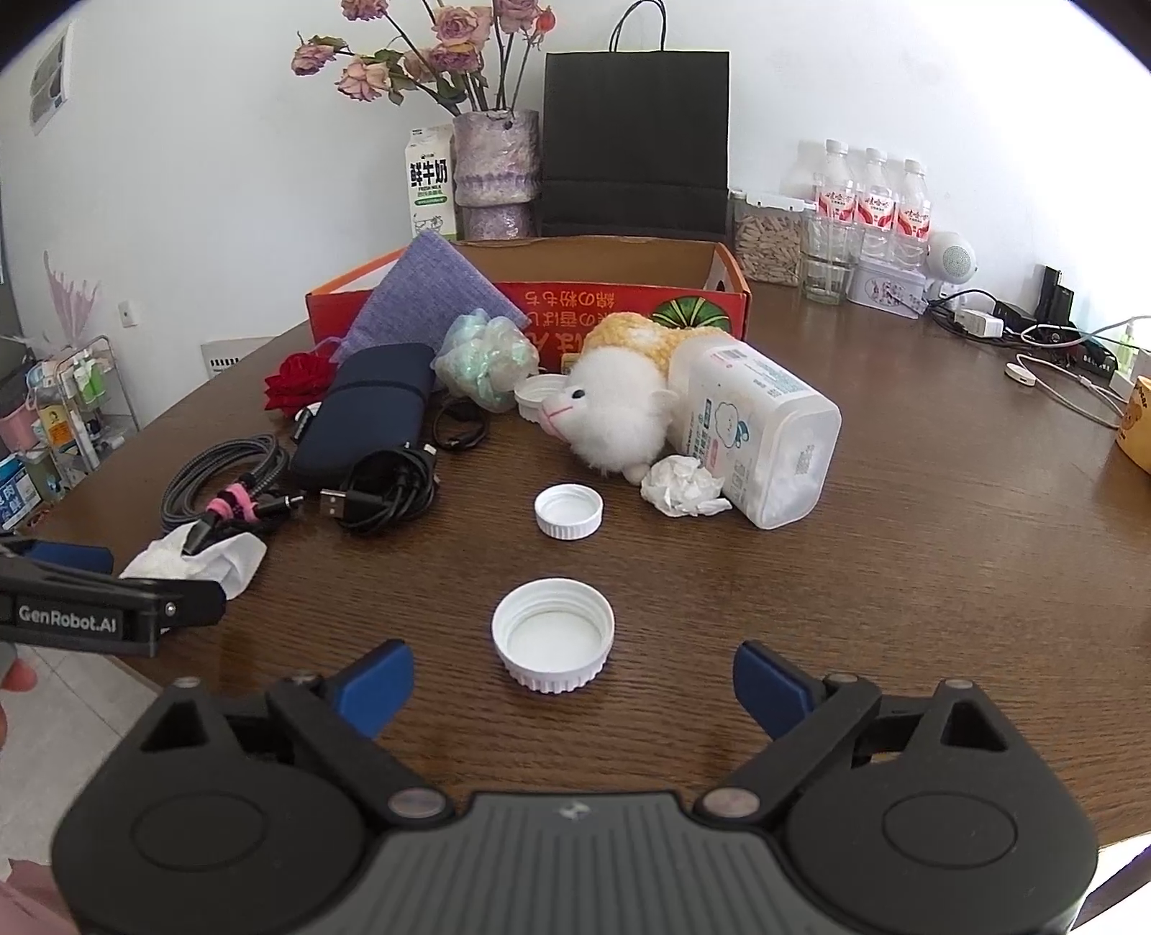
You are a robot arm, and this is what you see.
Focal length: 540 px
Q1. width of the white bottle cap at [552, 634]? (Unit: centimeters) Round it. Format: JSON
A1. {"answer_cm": 4}

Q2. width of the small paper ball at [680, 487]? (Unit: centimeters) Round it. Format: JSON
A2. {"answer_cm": 3}

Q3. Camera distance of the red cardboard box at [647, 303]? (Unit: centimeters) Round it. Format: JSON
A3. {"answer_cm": 32}

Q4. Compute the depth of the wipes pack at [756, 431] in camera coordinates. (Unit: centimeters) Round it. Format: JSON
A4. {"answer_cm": 21}

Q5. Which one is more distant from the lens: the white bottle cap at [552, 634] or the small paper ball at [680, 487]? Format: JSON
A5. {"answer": "small paper ball"}

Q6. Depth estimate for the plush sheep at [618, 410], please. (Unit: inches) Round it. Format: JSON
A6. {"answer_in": 10}

